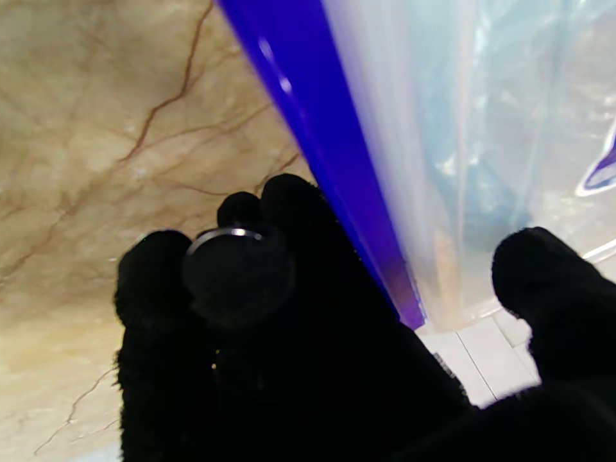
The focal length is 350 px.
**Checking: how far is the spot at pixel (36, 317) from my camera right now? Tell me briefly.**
Maybe 17.8 centimetres.

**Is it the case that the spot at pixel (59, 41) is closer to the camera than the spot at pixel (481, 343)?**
yes

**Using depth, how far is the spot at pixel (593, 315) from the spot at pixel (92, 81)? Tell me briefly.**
Around 13.9 centimetres, point to point.

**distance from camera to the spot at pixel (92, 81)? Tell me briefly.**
Looks like 10.1 centimetres.

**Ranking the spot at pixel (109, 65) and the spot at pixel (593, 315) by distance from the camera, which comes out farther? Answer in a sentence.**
The spot at pixel (109, 65) is the more distant one.

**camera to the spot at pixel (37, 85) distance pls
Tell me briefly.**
9.8 centimetres from the camera.

